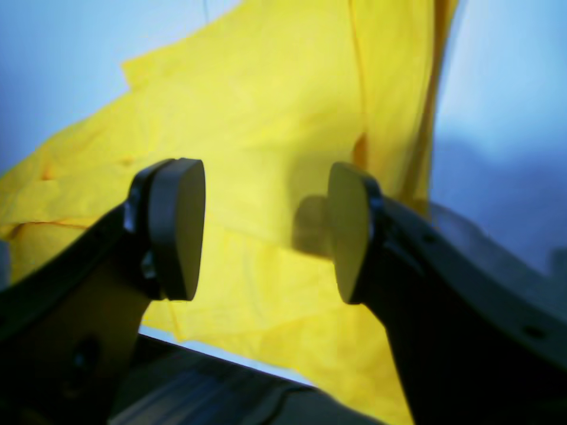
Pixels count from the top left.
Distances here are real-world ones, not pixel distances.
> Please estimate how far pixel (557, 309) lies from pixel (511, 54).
0.116 m
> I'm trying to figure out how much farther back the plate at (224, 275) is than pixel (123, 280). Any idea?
not in frame
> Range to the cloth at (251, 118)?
0.219 m
